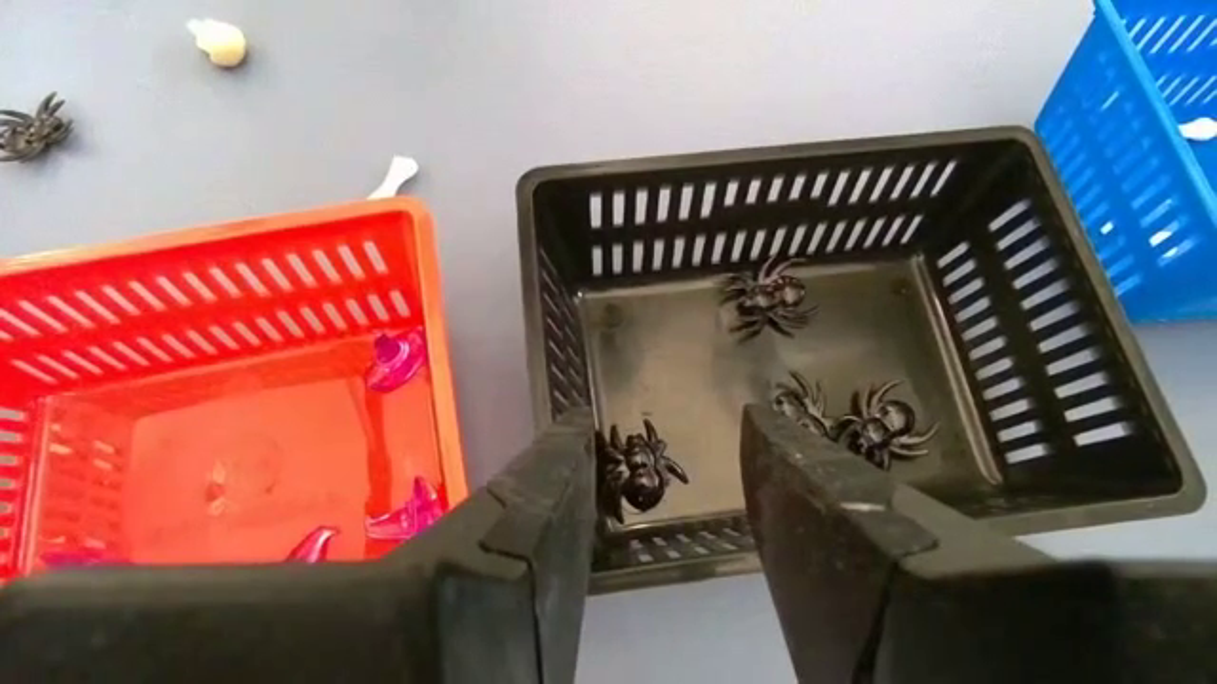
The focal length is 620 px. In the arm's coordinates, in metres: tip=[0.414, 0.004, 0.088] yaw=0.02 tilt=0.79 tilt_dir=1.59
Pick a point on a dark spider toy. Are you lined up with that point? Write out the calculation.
Dark spider toy: at (636, 468)
Where the gripper would land if it went straight down: (639, 524)
Gap right in the image ≈ -0.001 m
Gap up in the image ≈ 0.017 m
Image right, in the arm's axes = (cos(yaw), sin(yaw)) = (cos(0.02), sin(0.02)) = (1.000, 0.020)
Image up, in the arm's axes = (-sin(yaw), cos(yaw)) = (-0.020, 1.000)
Move = gap right × image right + gap up × image up = -0.001 × (1.000, 0.020) + 0.017 × (-0.020, 1.000) = (-0.001, 0.017) m
Goal = tip + move = (0.414, 0.004) + (-0.001, 0.017) = (0.413, 0.021) m
Distance to move = √((-0.001)² + 0.017²) = 0.017 m
Lined up (within 0.02 m)? 0.017 < 0.02, so yes
